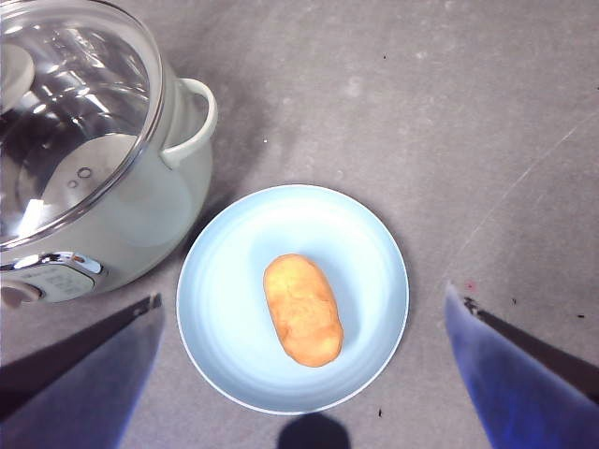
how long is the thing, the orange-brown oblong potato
approximately 8.9 centimetres
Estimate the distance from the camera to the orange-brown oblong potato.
approximately 32.1 centimetres
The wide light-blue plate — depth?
approximately 37.2 centimetres
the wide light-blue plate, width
approximately 19.9 centimetres
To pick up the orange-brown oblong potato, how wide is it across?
approximately 5.1 centimetres
